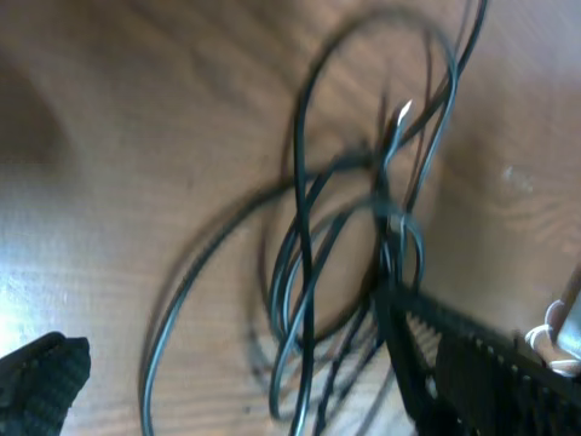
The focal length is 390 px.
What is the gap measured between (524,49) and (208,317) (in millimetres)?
316

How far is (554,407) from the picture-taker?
0.067 m

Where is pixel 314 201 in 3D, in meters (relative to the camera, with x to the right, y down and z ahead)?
(0.012, -0.009, 0.210)

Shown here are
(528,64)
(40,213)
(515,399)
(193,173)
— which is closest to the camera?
(515,399)

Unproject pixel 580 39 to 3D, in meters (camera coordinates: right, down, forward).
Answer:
(0.273, -0.169, 0.387)

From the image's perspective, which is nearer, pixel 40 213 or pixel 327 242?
pixel 40 213

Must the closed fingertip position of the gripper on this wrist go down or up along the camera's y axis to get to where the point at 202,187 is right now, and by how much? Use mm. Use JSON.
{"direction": "up", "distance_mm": 47}

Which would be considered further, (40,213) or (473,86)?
(473,86)

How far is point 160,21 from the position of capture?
0.133m

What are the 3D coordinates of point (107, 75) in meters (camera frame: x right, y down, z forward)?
(-0.061, -0.048, 0.127)

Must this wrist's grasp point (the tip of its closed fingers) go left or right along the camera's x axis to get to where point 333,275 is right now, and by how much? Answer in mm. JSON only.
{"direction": "right", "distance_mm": 33}

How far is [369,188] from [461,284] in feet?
0.618

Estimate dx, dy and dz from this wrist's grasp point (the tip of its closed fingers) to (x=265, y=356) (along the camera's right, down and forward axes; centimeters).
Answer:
(-0.7, 4.4, 12.6)

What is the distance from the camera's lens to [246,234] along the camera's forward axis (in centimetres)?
18.7

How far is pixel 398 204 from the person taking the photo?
264 mm

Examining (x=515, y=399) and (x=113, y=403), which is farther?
(x=113, y=403)

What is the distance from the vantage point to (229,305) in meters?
0.192

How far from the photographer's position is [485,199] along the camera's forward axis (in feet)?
1.152

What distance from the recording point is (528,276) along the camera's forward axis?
49.9 centimetres

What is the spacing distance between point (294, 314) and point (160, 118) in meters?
0.132

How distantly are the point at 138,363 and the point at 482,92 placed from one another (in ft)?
0.942

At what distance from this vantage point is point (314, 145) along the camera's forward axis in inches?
7.83

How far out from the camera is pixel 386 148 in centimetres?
23.8

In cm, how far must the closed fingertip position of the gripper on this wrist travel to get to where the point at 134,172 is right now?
8.6

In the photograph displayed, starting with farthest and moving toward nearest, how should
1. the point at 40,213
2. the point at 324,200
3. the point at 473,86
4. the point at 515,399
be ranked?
the point at 473,86, the point at 324,200, the point at 40,213, the point at 515,399

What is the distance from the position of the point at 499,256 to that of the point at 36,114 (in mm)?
421

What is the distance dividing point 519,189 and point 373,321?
223 mm
